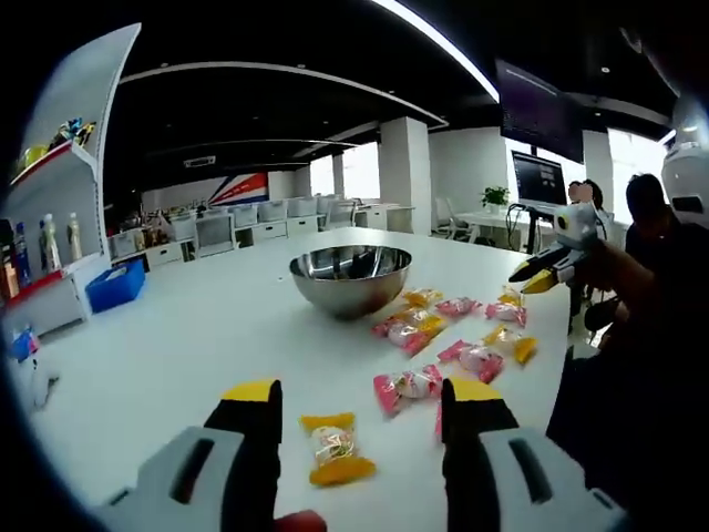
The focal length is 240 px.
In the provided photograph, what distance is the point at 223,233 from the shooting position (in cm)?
200.5

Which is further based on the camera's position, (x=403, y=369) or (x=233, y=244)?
(x=233, y=244)

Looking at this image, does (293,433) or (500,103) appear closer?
(293,433)

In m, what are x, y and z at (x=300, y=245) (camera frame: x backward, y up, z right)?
(-0.972, 0.105, -0.262)

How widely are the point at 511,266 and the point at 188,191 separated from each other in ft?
25.043

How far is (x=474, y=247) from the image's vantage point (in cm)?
80.7

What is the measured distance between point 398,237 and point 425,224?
384.7 cm

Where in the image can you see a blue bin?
(114, 285)

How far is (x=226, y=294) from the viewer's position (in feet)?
1.584

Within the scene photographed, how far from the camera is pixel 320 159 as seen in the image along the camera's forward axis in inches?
241.88

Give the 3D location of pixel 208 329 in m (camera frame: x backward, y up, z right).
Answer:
(-0.332, -0.103, -0.266)

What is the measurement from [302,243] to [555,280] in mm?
941

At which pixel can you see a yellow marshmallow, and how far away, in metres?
[332, 449], 0.138 metres

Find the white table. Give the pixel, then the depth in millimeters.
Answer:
(198,333), 319 millimeters

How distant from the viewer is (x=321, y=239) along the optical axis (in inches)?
41.75

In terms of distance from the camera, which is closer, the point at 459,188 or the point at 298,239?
the point at 298,239

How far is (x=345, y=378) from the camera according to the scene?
0.241 metres

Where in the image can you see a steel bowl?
(350, 278)

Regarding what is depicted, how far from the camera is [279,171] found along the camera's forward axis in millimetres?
6321

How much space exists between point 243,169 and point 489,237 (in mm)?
6774

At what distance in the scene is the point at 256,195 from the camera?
636.9cm
